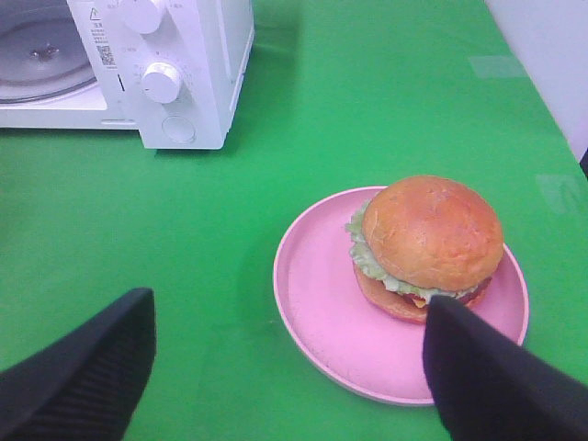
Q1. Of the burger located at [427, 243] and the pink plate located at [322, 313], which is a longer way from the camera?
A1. The pink plate

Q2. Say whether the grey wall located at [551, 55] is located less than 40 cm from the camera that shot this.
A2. No

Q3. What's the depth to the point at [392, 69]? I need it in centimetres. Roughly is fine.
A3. 63 cm

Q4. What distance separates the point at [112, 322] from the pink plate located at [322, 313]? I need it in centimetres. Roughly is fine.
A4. 29 cm

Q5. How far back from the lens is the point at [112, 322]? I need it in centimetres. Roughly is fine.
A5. 10 cm

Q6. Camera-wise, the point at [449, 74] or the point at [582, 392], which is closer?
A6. The point at [582, 392]

